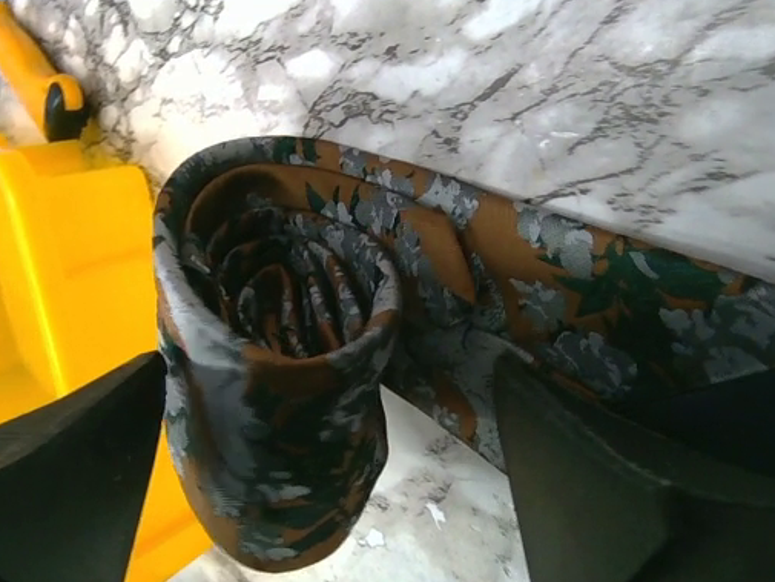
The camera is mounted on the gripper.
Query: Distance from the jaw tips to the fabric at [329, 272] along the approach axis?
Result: Approx. 2.8 centimetres.
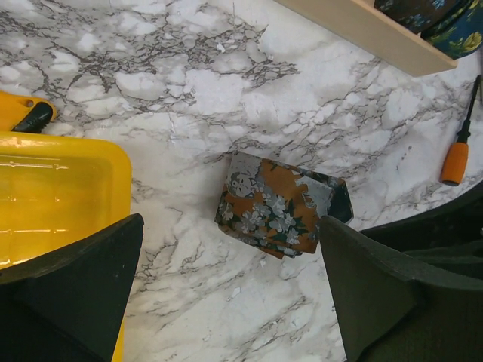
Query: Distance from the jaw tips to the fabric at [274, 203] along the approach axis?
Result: Approx. 6.6 centimetres.
